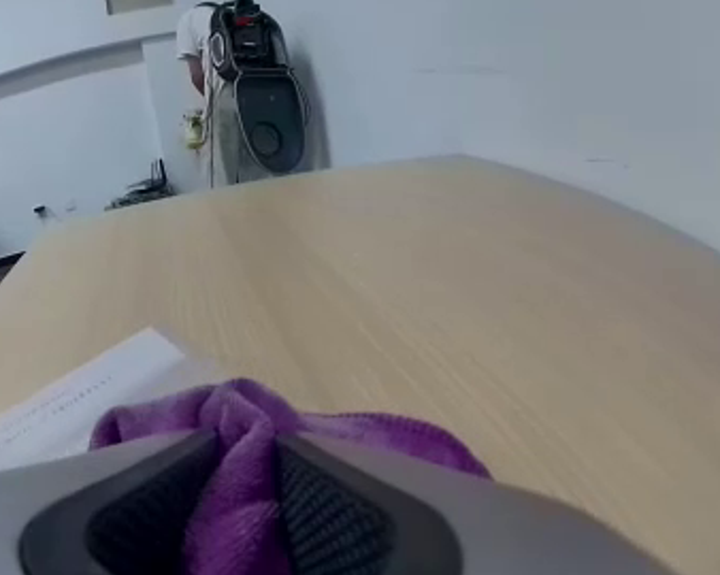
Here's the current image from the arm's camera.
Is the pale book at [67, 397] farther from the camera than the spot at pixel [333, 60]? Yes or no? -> no
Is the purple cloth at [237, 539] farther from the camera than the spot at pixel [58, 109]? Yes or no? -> no
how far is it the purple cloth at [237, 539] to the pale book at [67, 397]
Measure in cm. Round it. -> Best guess: 12cm.
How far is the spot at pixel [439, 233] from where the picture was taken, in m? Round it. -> About 0.41m.
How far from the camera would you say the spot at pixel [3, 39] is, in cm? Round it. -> Looks like 91cm.
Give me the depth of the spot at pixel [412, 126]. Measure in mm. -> Close to 1044mm.
